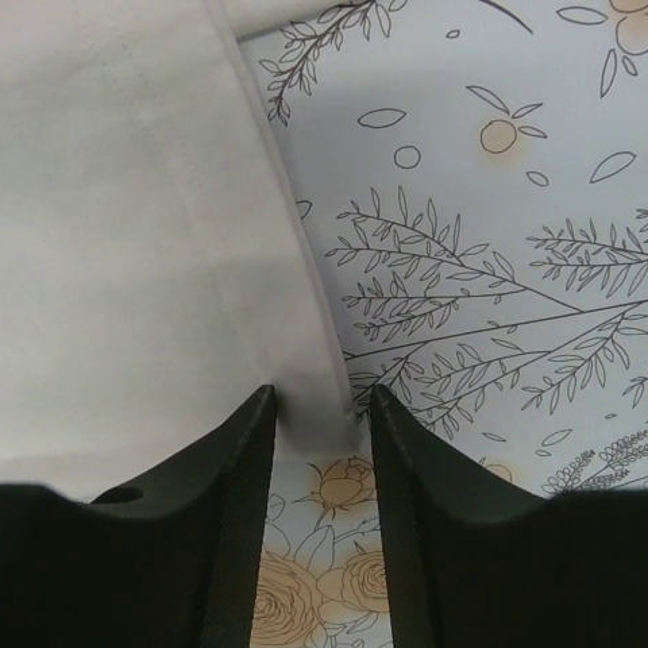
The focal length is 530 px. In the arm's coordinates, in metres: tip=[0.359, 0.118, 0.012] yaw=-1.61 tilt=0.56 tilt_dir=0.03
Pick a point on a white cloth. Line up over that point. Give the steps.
White cloth: pixel (105, 269)
Spot straight below the gripper: (322, 394)
Gap right in the picture ≈ -0.058 m
Gap up in the picture ≈ 0.036 m
Picture right, in the arm's axes = (cos(yaw), sin(yaw)) = (cos(-1.61), sin(-1.61)) = (-0.039, -0.999)
Picture up, in the arm's axes = (-sin(yaw), cos(yaw)) = (0.999, -0.039)
Move = gap right * picture right + gap up * picture up = -0.058 * (-0.039, -0.999) + 0.036 * (0.999, -0.039) = (0.038, 0.057) m
Target = tip + move = (0.359, 0.118) + (0.038, 0.057) = (0.397, 0.175) m
Distance to move = sqrt(0.038^2 + 0.057^2) = 0.069 m
Already lined up (within 0.02 m)? 0.069 >= 0.02, so no
